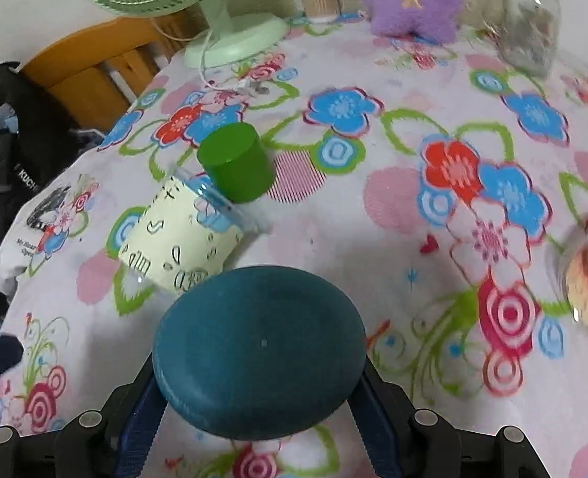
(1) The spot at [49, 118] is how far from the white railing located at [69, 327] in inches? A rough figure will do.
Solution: The camera can't see the white railing from here.
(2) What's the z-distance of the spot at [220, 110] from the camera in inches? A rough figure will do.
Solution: The camera is 13 inches from the spot at [220, 110].
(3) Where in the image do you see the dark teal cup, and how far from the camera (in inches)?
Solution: [259, 352], 3 inches
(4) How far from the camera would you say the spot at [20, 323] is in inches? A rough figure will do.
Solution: Looks like 10 inches.
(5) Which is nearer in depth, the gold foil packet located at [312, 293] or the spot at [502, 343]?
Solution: I can't spot any gold foil packet.
